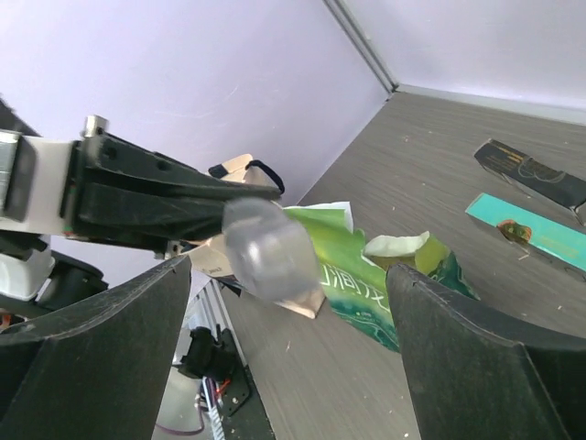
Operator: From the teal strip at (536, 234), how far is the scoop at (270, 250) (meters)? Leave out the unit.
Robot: 0.408
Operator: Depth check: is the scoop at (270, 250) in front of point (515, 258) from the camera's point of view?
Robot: Yes
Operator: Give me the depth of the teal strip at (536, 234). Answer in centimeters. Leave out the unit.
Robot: 45.5
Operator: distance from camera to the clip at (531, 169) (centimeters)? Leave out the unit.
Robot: 50.8
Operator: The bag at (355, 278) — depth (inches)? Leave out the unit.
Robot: 16.4
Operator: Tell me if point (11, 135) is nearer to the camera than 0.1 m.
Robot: No
